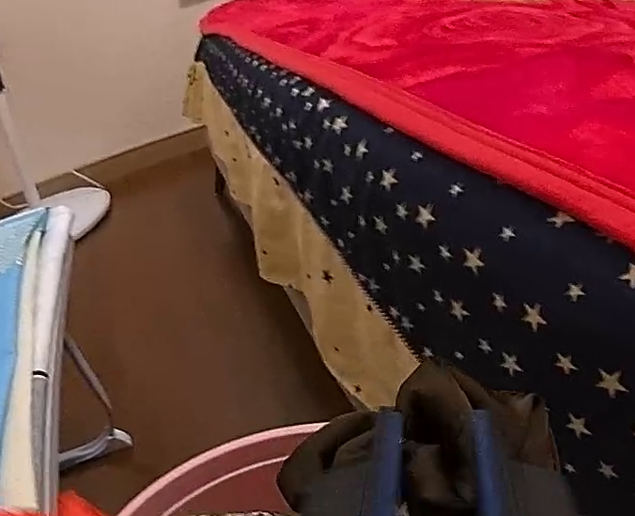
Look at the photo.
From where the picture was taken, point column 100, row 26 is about 144.8cm away.
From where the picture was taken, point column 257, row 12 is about 78.1cm away.
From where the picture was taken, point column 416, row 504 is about 10.7cm away.
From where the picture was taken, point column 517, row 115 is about 25.3cm away.
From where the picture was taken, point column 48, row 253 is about 51.5cm away.
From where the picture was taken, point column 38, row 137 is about 150.5cm away.
